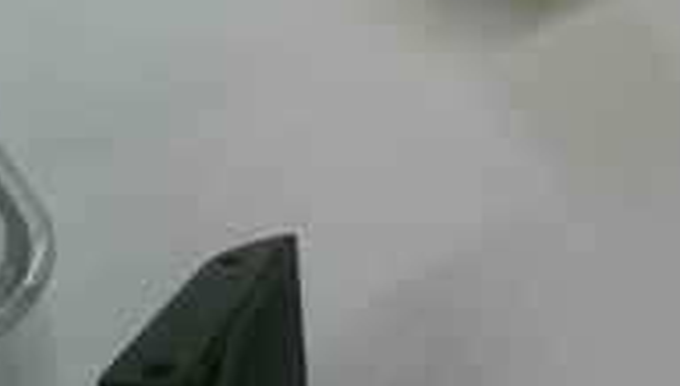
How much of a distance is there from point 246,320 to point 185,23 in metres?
0.123

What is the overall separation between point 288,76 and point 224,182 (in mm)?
34

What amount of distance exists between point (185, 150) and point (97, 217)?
0.023 meters

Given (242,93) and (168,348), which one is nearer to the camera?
(168,348)

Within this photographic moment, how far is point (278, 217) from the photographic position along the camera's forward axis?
0.164 meters

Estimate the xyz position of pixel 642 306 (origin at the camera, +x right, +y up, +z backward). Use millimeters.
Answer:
(69, -26, -167)

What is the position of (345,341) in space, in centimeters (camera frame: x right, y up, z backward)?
(0.1, -2.9, -15.1)

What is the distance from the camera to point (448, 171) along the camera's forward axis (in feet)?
0.587

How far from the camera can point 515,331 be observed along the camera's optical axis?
15.8 cm

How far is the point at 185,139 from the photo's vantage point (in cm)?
17.2

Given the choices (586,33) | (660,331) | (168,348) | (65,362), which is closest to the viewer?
(168,348)

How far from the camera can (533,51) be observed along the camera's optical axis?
0.208 meters

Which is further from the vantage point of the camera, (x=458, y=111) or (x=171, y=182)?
(x=458, y=111)

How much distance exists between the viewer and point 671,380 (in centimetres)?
15.7

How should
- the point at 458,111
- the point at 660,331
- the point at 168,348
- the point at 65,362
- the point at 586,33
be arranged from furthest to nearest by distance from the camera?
the point at 586,33
the point at 458,111
the point at 660,331
the point at 65,362
the point at 168,348

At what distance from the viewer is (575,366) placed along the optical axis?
15.5 centimetres

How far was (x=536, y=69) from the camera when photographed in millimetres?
204

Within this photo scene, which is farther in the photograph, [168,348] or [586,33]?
[586,33]

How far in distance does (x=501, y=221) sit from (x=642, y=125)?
5.7 centimetres

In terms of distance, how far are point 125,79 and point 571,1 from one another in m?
0.125

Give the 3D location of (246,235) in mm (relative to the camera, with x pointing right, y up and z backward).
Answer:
(-18, -9, -160)

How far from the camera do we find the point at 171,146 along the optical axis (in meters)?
0.170

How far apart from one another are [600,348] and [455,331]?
0.109 feet
